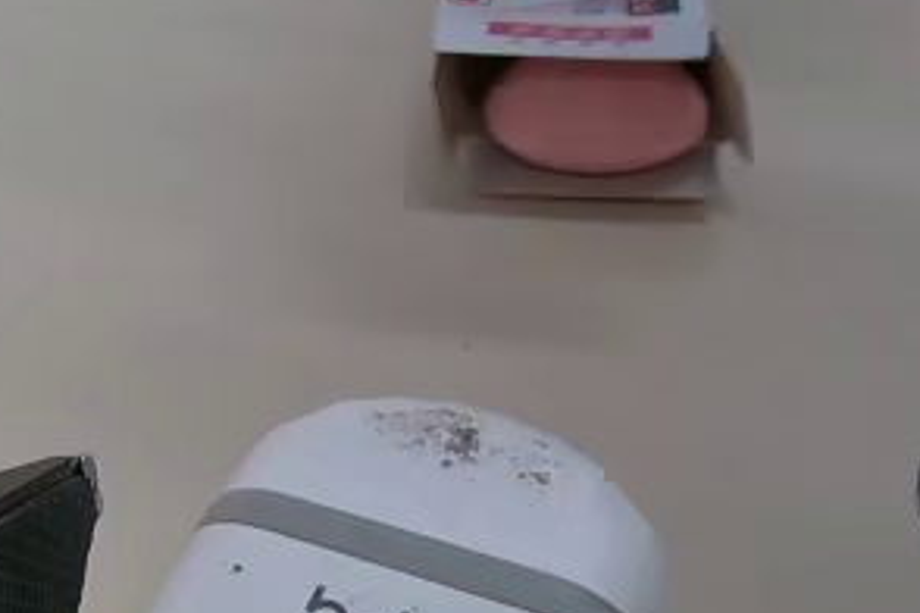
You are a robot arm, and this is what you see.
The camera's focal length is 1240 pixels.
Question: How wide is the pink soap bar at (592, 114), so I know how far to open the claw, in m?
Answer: Just about 0.024 meters.

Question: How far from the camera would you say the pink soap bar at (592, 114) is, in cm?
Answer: Roughly 26.7 centimeters from the viewpoint.

